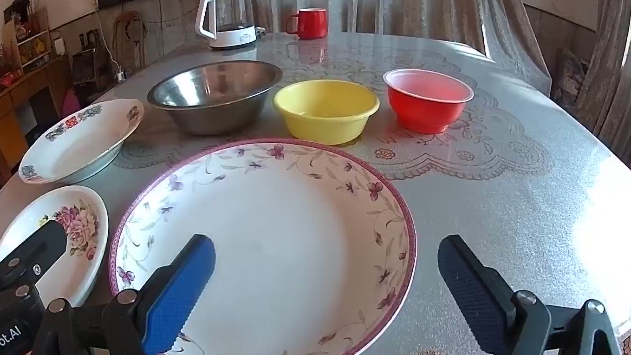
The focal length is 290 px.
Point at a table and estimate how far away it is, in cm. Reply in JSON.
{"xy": [542, 201], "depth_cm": 22.7}
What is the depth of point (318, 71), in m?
0.52
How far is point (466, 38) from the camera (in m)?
1.58
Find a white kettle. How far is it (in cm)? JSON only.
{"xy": [228, 22], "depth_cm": 67.2}
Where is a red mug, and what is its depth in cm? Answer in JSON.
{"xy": [309, 23], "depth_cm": 74.7}
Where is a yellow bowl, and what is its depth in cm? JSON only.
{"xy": [326, 108], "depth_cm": 35.8}
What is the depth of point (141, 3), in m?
1.71
